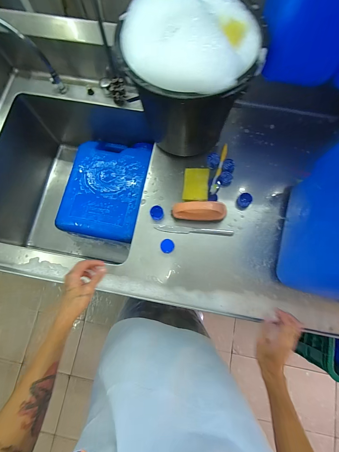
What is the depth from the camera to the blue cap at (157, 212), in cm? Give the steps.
Opposite edges: (156, 205), (156, 221)
Real size parallel to the image plane ≈ 4.6 cm
Size in the image = 221 − 205 = 16 px
Focal length ≈ 220 px
Distance from the camera = focal length × real size ÷ size in the image = 220 × 4.6 ÷ 16 = 63.2 cm
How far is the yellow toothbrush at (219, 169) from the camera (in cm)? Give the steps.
Opposite edges: (226, 143), (213, 194)
Real size parallel to the image plane ≈ 15.3 cm
Size in the image = √((226 − 213)² + (194 − 143)²) = 53 px
Distance from the camera = focal length × real size ÷ size in the image = 220 × 15.3 ÷ 53 = 63.5 cm
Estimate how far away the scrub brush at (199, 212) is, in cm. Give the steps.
Opposite edges: (171, 211), (226, 211)
Real size parallel to the image plane ≈ 15.5 cm
Size in the image = 226 − 171 = 55 px
Distance from the camera = focal length × real size ÷ size in the image = 220 × 15.5 ÷ 55 = 62.0 cm
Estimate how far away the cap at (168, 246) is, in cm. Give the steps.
Opposite edges: (167, 238), (167, 254)
Real size parallel to the image plane ≈ 4.3 cm
Size in the image = 254 − 238 = 16 px
Distance from the camera = focal length × real size ÷ size in the image = 220 × 4.3 ÷ 16 = 59.1 cm
